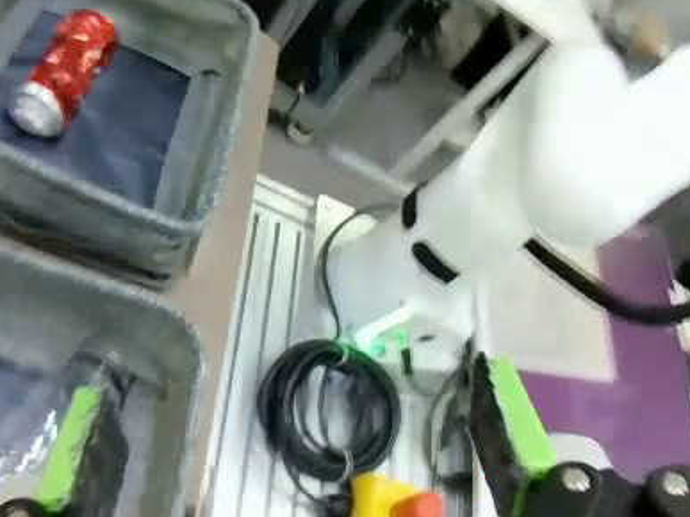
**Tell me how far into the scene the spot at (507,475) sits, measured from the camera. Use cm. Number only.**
11.3

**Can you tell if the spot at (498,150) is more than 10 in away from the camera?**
Yes.

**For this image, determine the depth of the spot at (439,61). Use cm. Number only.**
272.6

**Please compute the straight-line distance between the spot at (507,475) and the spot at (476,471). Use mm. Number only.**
664

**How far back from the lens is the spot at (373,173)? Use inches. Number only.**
82.5

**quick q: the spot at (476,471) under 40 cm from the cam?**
No.

